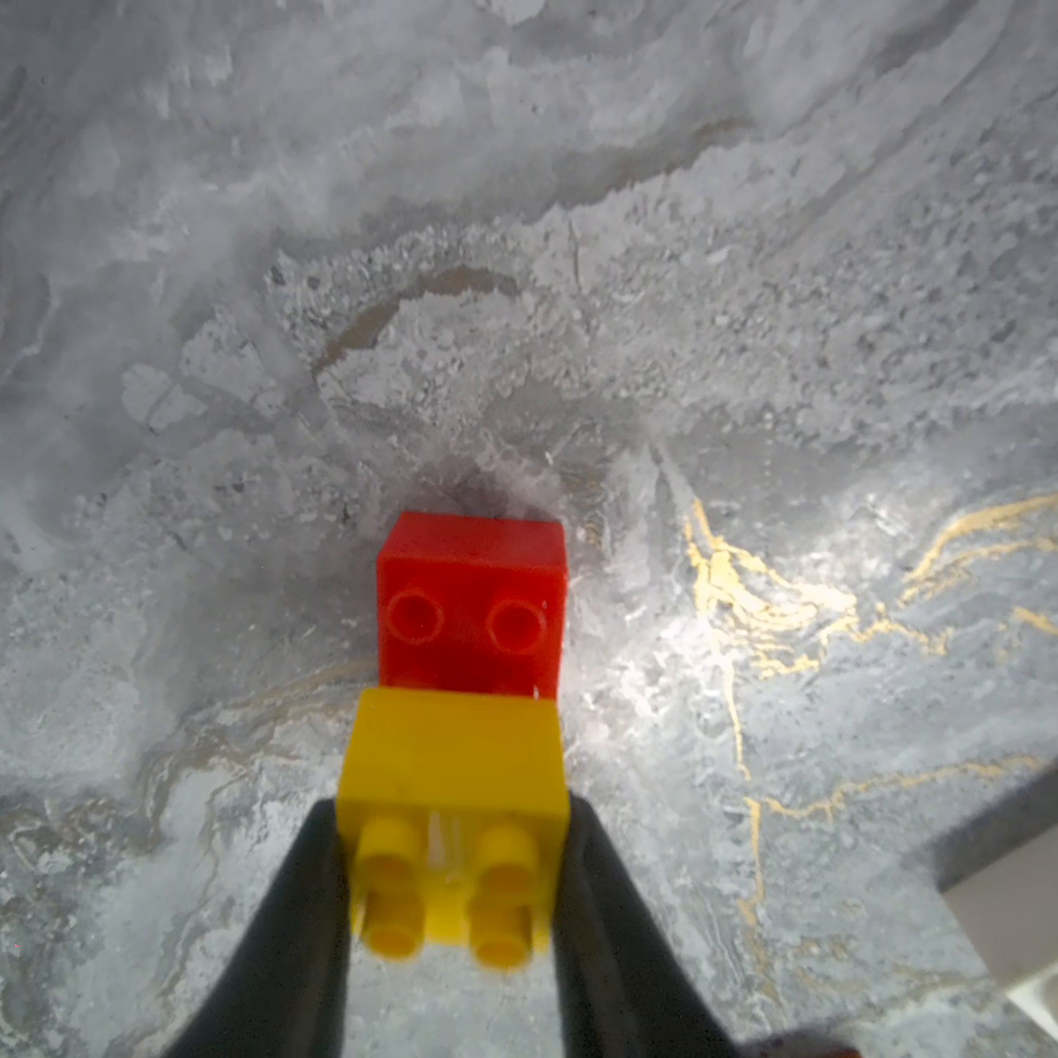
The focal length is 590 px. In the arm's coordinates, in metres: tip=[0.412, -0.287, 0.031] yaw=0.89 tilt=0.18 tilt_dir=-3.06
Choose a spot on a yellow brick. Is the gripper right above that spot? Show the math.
Yellow brick: at (455, 799)
Where the gripper would land: (457, 836)
Error right in the picture ≈ 0.001 m
Error up in the picture ≈ 0.013 m
Picture right, in the arm's axes = (cos(yaw), sin(yaw)) = (cos(0.89), sin(0.89)) = (0.629, 0.777)
Picture up, in the arm's axes = (-sin(yaw), cos(yaw)) = (-0.777, 0.629)
Move = error right × picture right + error up × picture up = 0.001 × (0.629, 0.777) + 0.013 × (-0.777, 0.629) = (-0.009, 0.009) m
Goal = tip + move = (0.412, -0.287) + (-0.009, 0.009) = (0.403, -0.278) m
Distance to move = √((-0.009)² + 0.009²) = 0.013 m
Lined up (within 0.02 m)? 0.013 < 0.02, so yes
